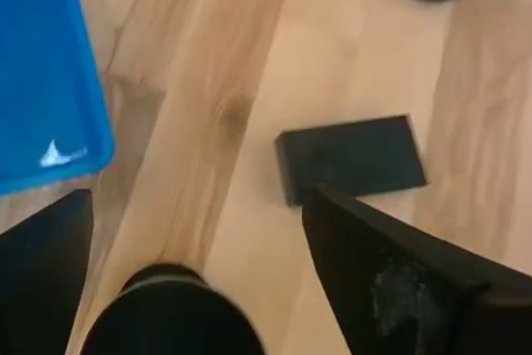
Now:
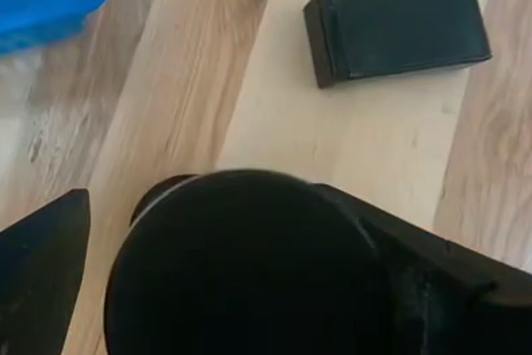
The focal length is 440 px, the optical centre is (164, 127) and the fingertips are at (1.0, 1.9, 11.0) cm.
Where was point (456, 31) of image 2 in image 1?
[397, 163]
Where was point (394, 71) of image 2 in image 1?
[349, 194]
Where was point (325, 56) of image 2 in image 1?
[291, 183]
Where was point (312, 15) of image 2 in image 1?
[280, 148]
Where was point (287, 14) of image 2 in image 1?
[260, 146]
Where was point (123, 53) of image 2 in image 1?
[128, 176]
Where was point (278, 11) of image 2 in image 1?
[253, 143]
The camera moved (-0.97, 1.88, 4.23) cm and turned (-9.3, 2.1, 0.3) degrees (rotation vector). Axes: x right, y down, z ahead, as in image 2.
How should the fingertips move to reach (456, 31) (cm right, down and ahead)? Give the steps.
Same point in image 1: (397, 163)
Lens distortion: small
Corrected for the turn = (397, 163) rotated by (9.3, -2.1, -0.3) degrees = (377, 90)
Parallax in x = 377 - 456 = -79 px
Pixels from centre = 377 - 164 = 213 px
Depth = (focal length * move right - pixels from centre * move ahead) / parallax = (440 * (-0.97) - 213 * 4.23) / (-79) = (-426.8 - 900.99) / (-79) = -1327.79 / (-79) = 16.8 cm
Right of the camera: about 11.3 cm
Down from the camera: about -3.7 cm
Offset = (right, down, depth) - fingertips = (11.3, -3.7, 16.8) - (1.0, 1.9, 11.0) = (10.3, -5.6, 5.8) cm
Would closing now pinch that exact spot? no
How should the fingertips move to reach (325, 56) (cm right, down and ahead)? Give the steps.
Same point in image 1: (291, 183)
Lens distortion: small
Corrected for the turn = (291, 183) rotated by (9.3, -2.1, -0.3) degrees = (273, 110)
Parallax in y = 110 - 56 = 54 px
Pixels from centre = 110 - 127 = -17 px
Depth = (focal length * move down - pixels from centre * move ahead) / parallax = (440 * 1.88 - (-17) * 4.23) / 54 = (827.2 - (-71.91)) / 54 = 899.11 / 54 = 16.7 cm
Right of the camera = (x - centre x) * depth / focal length = (325 - 164) * 16.7 / 440 = 6.1 cm
Down from the camera = (y - centre y) * depth / focal length = (56 - 127) * 16.7 / 440 = -2.7 cm
Offset = (right, down, depth) - fingertips = (6.1, -2.7, 16.7) - (1.0, 1.9, 11.0) = (5.1, -4.6, 5.7) cm
Would closing now pinch that exact spot? no
